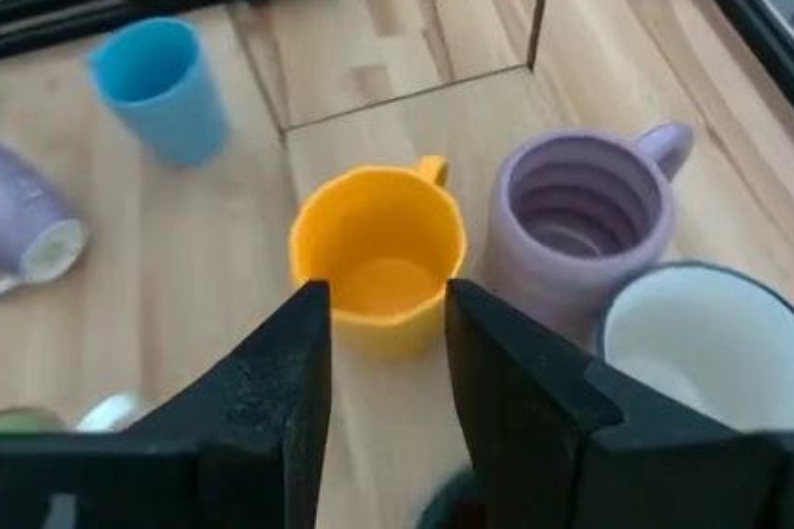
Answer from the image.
<question>How far are the tips of the gripper jaws from the orange mug seen at (379, 255), in millimeters? Answer in a sentence.</question>
<answer>The orange mug seen at (379, 255) is 291 mm away.</answer>
